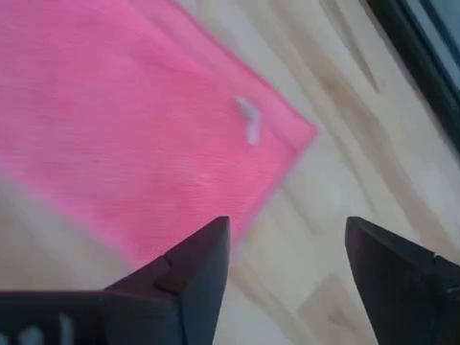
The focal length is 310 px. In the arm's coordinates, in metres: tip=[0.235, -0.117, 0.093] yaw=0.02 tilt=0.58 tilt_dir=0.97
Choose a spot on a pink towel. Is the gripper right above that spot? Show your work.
Pink towel: pixel (99, 87)
Going straight down, the gripper lands at: (217, 217)
Gap right in the image ≈ -0.078 m
Gap up in the image ≈ 0.083 m
Image right, in the arm's axes = (cos(yaw), sin(yaw)) = (cos(0.02), sin(0.02)) = (1.000, 0.020)
Image up, in the arm's axes = (-sin(yaw), cos(yaw)) = (-0.020, 1.000)
Move = gap right × image right + gap up × image up = -0.078 × (1.000, 0.020) + 0.083 × (-0.020, 1.000) = (-0.080, 0.081) m
New position = tip + move = (0.235, -0.117) + (-0.080, 0.081) = (0.155, -0.036) m
Distance to move = √((-0.080)² + 0.081²) = 0.114 m
Lined up (within 0.02 m)? 0.114 ≥ 0.02, so no
